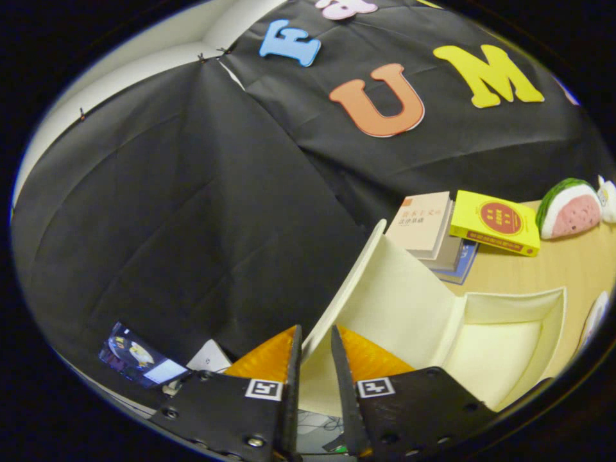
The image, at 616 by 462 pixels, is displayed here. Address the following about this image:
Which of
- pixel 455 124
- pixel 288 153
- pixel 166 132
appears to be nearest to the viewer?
pixel 455 124

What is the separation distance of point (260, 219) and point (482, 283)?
78.2cm

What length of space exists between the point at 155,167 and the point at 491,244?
1.098m

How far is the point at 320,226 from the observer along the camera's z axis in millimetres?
920

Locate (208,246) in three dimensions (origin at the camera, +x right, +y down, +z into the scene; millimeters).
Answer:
(-376, 66, 713)

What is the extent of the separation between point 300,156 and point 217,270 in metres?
0.653

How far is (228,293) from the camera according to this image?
751mm

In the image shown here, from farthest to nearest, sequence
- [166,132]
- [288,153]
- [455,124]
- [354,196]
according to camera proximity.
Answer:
[354,196] > [288,153] > [166,132] > [455,124]

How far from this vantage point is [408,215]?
0.593 m

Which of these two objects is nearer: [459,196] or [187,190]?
[459,196]

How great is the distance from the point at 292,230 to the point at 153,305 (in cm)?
70.5

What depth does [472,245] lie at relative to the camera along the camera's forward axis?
0.418 m

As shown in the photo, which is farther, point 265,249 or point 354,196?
point 354,196

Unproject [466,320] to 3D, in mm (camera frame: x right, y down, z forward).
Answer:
(309, 202, 275)

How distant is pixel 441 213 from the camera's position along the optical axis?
1.629ft

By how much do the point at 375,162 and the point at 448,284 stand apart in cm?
58.9

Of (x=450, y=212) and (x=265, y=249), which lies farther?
(x=265, y=249)

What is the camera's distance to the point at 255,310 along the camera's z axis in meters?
0.793

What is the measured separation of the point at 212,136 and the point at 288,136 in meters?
0.347

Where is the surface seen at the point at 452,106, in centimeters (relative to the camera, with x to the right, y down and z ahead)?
(46.5, -48.0, 42.3)

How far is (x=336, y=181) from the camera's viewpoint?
0.933 meters

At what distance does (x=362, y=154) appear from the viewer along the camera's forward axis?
768 millimetres

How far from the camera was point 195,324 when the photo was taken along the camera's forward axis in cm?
68.0
